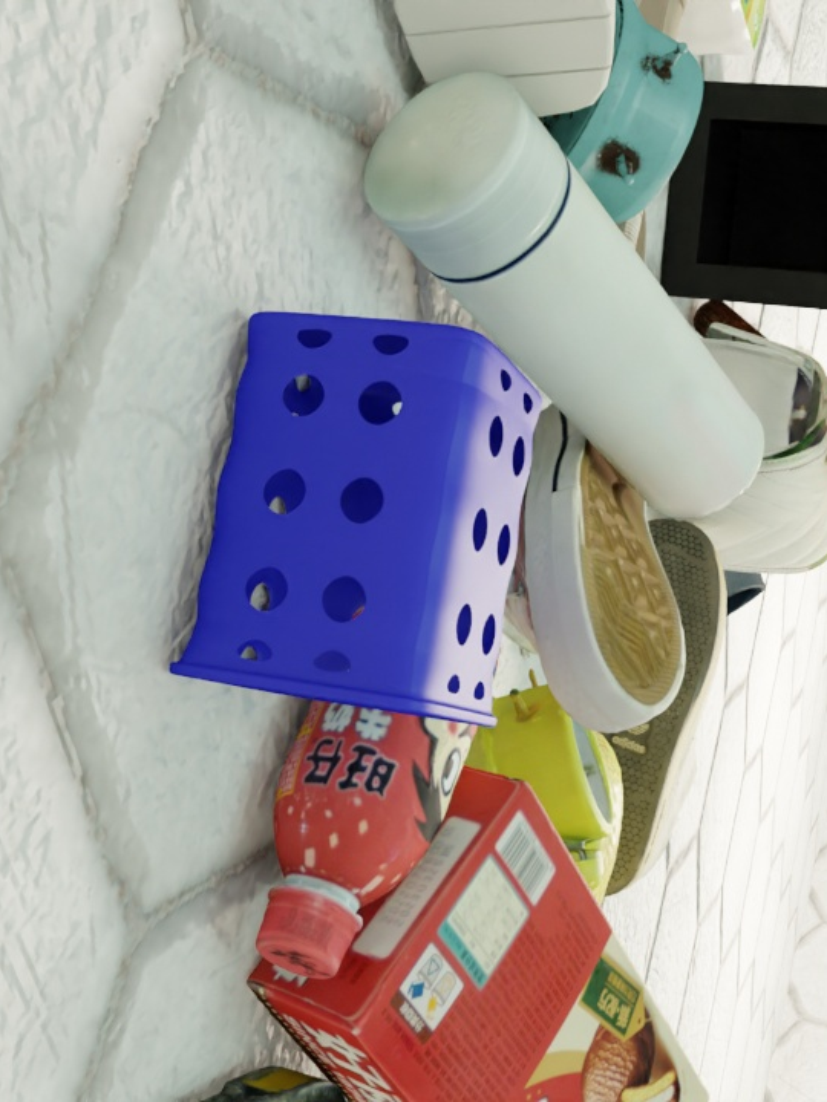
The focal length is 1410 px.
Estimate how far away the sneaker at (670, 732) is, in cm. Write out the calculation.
Edges: (689, 523), (615, 893)
Real size across the line of sight ≈ 24.2 cm
Size in the image = √((689 - 615)² + (893 - 523)²) = 377 px
Distance = focal length · real size / size in the image = 1410 · 24.2 / 377 = 90.5 cm
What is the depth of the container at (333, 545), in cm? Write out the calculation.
Edges: (390, 320), (330, 702)
Real size across the line of sight ≈ 12.3 cm
Size in the image = √((390 - 330)² + (702 - 320)²) = 387 px
Distance = focal length · real size / size in the image = 1410 · 12.3 / 387 = 44.8 cm
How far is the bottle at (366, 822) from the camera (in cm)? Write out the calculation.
Edges: (392, 712), (296, 975)
Real size across the line of sight ≈ 10.0 cm
Size in the image = √((392 - 296)² + (975 - 712)²) = 280 px
Distance = focal length · real size / size in the image = 1410 · 10.0 / 280 = 50.4 cm
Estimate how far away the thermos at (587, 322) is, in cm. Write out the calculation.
Edges: (404, 106), (747, 488)
Real size across the line of sight ≈ 20.8 cm
Size in the image = √((747 - 404)² + (488 - 106)²) = 513 px
Distance = focal length · real size / size in the image = 1410 · 20.8 / 513 = 57.2 cm
